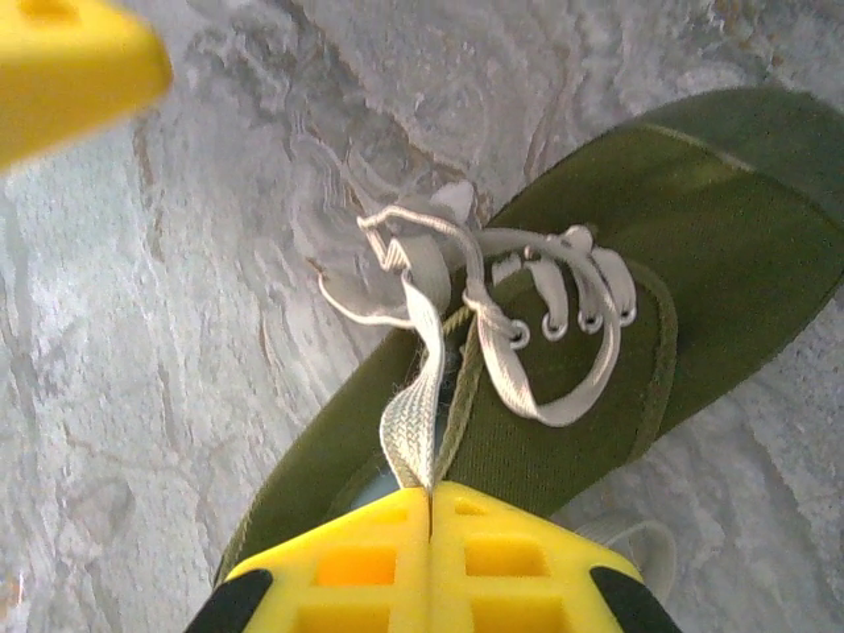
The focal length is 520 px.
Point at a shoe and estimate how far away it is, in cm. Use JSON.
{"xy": [707, 201], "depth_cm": 17.0}
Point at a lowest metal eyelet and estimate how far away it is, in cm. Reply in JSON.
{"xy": [520, 342], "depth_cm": 14.5}
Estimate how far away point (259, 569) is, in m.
0.064
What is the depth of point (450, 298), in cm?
15.4
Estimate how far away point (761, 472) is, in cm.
17.5
